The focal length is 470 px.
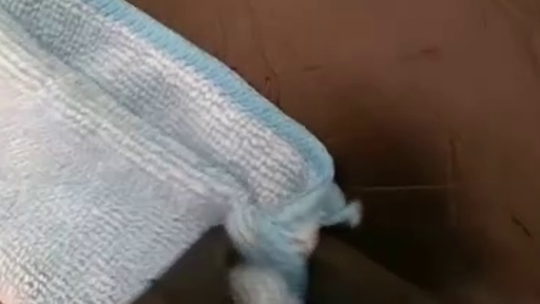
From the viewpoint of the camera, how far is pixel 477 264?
0.292ft

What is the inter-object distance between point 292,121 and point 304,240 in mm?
23

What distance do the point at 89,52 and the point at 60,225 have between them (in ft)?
0.13

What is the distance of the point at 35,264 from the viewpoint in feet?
0.33

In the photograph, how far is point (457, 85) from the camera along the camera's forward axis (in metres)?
0.09

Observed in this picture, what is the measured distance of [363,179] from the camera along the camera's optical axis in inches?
3.59

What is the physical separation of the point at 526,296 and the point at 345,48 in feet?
0.18

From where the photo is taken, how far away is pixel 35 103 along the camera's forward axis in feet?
0.32

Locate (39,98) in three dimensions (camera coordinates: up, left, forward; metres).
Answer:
(0.012, 0.052, 0.099)

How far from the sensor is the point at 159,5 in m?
0.10

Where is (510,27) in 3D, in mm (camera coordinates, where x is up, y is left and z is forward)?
(21, -41, 85)

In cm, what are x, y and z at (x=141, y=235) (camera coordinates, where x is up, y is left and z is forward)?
(-1.8, 2.8, 9.8)

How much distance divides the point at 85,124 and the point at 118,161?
0.036 ft

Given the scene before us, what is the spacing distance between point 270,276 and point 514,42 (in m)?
0.06

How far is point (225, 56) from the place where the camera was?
94mm

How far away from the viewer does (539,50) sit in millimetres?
85

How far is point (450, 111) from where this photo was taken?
8.8 cm

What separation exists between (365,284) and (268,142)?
3.3cm
